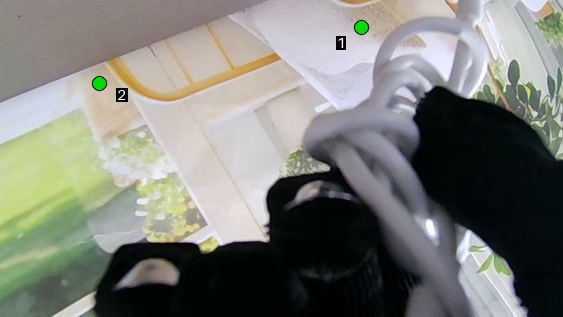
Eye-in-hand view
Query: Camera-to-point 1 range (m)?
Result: 0.541
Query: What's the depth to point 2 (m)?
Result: 0.427
